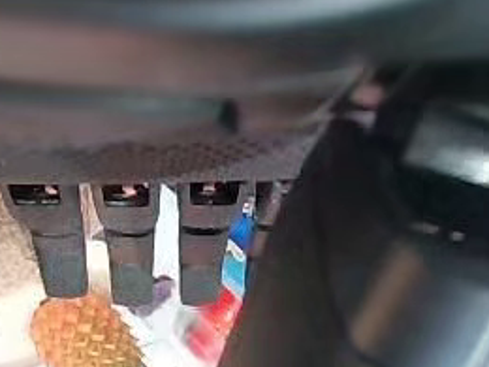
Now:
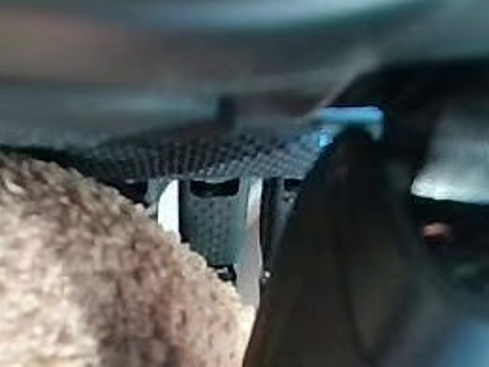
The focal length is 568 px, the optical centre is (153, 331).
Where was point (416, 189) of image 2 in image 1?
moved
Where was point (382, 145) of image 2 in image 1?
on the gripper
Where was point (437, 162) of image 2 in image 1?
moved
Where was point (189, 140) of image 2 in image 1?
on the gripper
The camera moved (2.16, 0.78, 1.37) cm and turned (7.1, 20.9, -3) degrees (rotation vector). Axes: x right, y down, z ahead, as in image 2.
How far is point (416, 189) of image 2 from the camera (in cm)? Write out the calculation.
Match in image 1: it moved, so can't triangulate
Estimated depth ≈ 5.4 cm
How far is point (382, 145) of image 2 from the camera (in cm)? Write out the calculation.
Match in image 1: it moves with the camera, so can't triangulate
Estimated depth ≈ 5.6 cm
